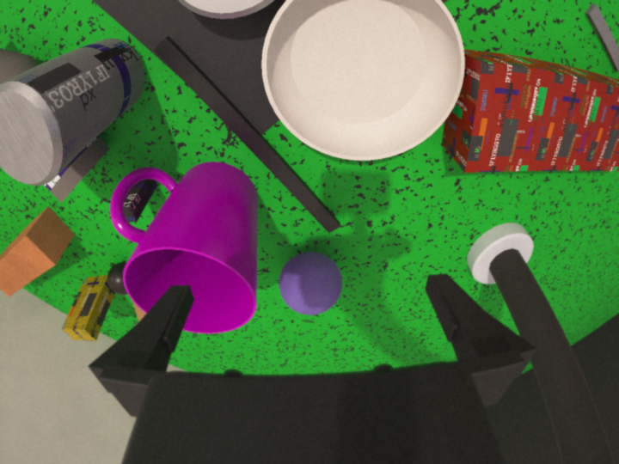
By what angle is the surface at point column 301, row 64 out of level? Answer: approximately 0 deg
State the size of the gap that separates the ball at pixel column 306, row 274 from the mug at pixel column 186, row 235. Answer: approximately 2.0 inches
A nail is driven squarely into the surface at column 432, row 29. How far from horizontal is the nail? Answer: approximately 41 deg
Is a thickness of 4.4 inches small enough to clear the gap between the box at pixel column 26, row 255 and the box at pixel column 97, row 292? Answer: no
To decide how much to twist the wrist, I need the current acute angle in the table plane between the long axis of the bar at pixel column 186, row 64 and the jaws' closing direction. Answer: approximately 56 deg
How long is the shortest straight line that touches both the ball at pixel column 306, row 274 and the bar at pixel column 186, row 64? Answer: approximately 1.0 inches
